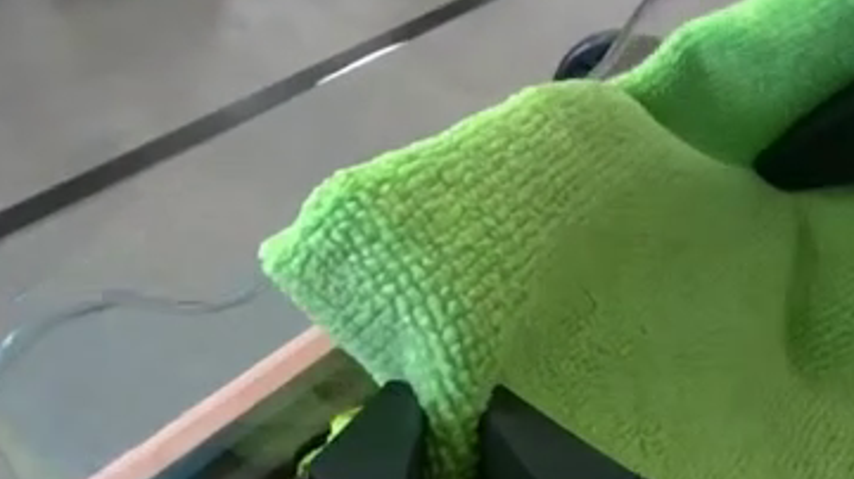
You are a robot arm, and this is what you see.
[request] Say whether the arm needs to shift left or right to align with the green towel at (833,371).
[reply] right
[request] Going 0.03 m along the direction the fingers point: short of the green towel still?
[reply] yes
